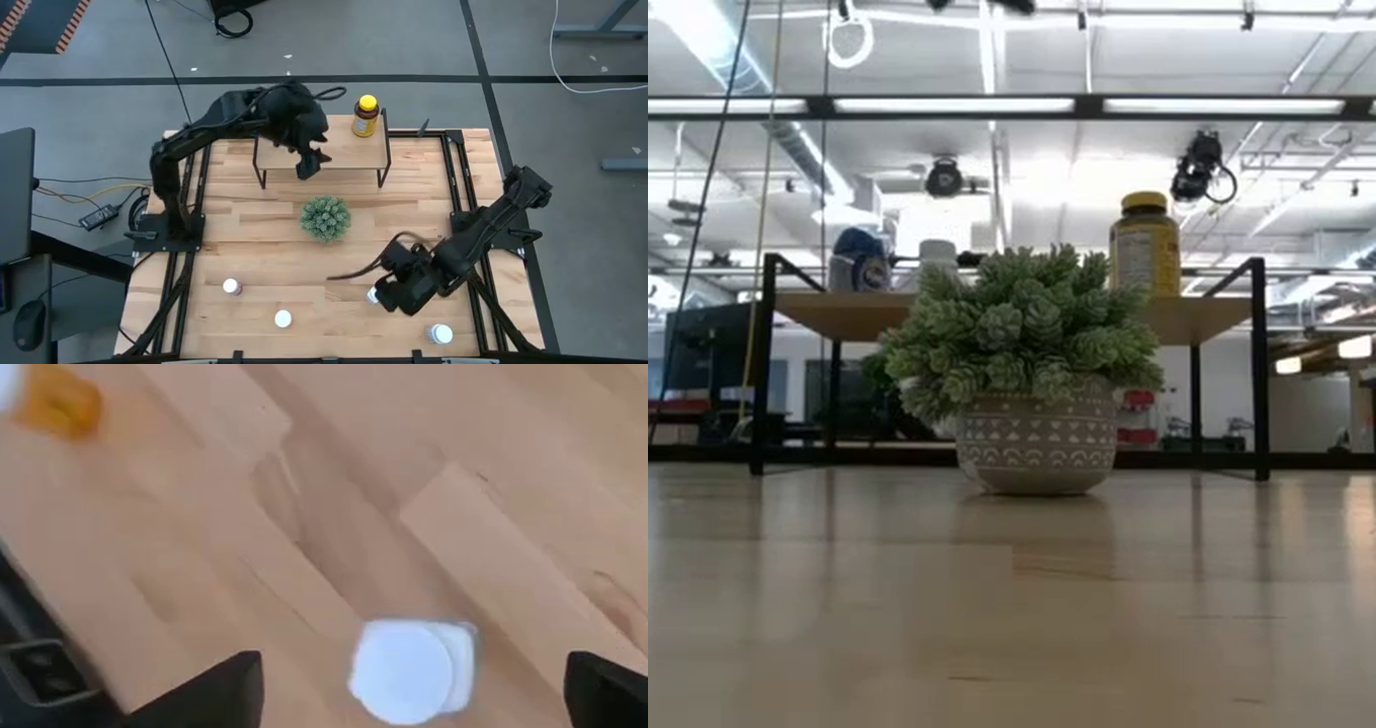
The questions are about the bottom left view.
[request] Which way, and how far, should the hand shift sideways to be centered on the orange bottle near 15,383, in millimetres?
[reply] left by 194
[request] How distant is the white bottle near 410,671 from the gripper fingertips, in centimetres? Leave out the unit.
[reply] 9.8
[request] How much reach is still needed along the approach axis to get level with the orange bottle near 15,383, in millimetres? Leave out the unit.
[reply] 205
